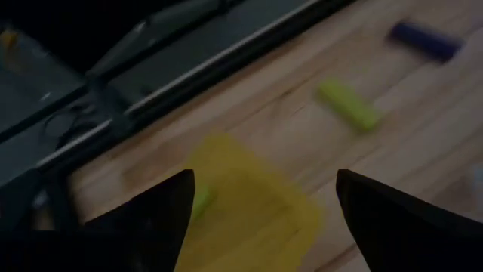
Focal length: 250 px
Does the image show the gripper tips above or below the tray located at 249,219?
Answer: above
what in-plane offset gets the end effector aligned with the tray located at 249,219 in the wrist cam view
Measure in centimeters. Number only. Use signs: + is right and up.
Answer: [-0.4, -10.8]
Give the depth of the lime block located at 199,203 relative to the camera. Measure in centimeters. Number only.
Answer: 25.0
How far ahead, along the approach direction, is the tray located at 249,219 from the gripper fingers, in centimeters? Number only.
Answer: 11.0
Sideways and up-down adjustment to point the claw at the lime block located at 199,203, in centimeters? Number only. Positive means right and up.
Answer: [-5.5, -9.3]
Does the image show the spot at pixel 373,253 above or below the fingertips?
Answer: below
